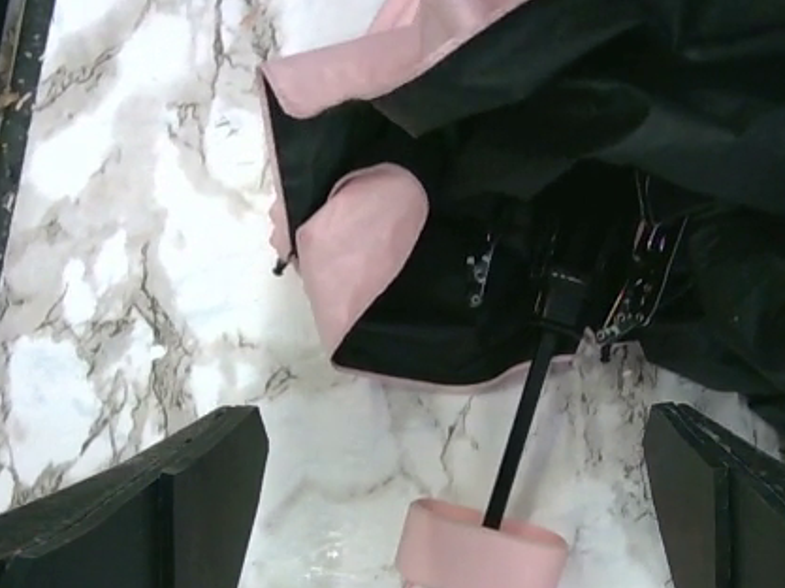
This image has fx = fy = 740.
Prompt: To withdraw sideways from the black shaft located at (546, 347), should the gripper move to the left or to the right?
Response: left

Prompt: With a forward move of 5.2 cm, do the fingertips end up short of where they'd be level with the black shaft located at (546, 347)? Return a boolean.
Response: true

